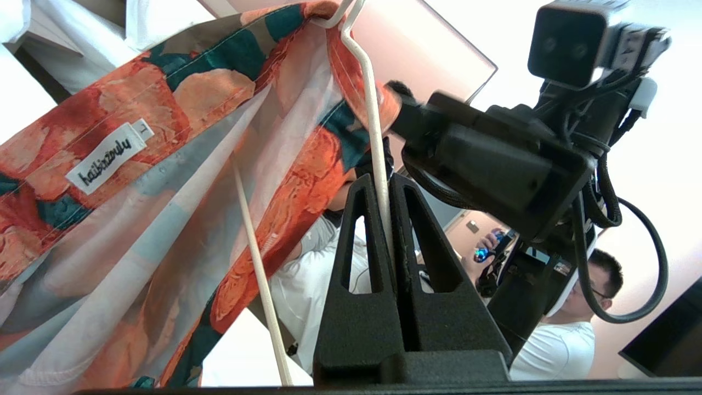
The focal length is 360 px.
Verify: the point at (327, 242) has smaller depth from the camera than the point at (258, 342).
[A] Yes [B] No
B
Which is further into the scene, the point at (20, 103) or the point at (318, 271)?
[A] the point at (20, 103) [B] the point at (318, 271)
B
What is the depth value of the point at (303, 311)?
[A] 1.29 metres [B] 3.25 metres [C] 2.05 metres [D] 0.81 metres
A
Compute the norm of the vector from the point at (258, 342) to the point at (327, 242).
[A] 0.82 metres [B] 0.48 metres [C] 0.28 metres
A
Length of the straight line joining the point at (20, 103) and the point at (303, 311)?
[A] 0.97 metres [B] 0.45 metres [C] 0.66 metres
A
